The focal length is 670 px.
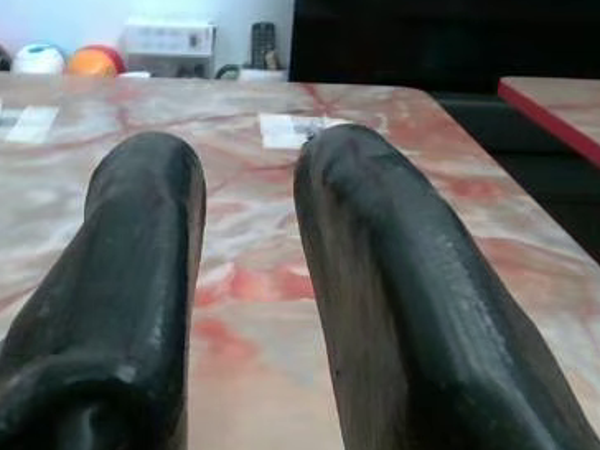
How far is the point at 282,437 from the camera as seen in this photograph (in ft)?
0.925

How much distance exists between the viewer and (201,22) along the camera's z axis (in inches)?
52.06

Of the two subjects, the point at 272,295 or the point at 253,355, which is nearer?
the point at 253,355

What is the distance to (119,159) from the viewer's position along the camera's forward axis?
0.089 m

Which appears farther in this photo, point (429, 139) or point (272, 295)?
point (429, 139)

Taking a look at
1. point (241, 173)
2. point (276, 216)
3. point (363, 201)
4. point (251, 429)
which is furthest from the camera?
point (241, 173)

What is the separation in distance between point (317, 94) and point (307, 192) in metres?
0.767

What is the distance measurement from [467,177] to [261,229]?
8.98 inches

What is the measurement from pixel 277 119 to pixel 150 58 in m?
0.698

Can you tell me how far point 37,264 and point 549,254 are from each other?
1.132 ft

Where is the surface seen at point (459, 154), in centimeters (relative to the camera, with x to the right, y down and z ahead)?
(15.6, -6.9, 67.6)

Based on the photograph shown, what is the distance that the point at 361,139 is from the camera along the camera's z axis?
9.5 cm

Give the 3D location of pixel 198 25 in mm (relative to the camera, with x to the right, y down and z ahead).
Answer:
(-198, -389, 1299)

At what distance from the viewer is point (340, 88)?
0.889 m

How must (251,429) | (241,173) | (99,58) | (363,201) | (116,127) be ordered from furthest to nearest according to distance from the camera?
(99,58) > (116,127) > (241,173) > (251,429) > (363,201)

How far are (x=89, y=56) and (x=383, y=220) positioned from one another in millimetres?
1326

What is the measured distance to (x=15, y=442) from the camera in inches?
2.56

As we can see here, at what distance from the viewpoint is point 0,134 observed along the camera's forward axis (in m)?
0.621

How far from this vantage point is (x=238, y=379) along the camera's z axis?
31.5 cm

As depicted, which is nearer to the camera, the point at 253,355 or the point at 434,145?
the point at 253,355

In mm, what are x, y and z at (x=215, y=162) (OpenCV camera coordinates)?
(-77, -55, 598)

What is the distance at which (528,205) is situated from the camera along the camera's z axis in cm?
56.0

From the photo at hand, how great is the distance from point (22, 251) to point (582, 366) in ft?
1.100
